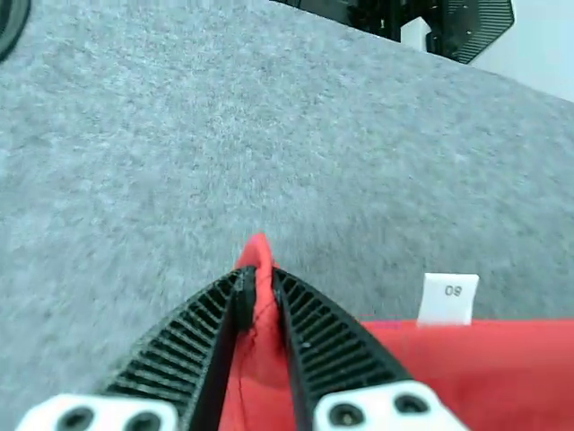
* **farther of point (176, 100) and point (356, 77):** Point (356, 77).
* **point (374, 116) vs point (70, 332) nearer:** Point (70, 332).
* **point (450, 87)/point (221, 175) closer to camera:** Point (221, 175).
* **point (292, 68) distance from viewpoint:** 32 centimeters.
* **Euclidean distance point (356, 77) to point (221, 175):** 15 centimeters.
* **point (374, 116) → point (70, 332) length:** 26 centimeters.
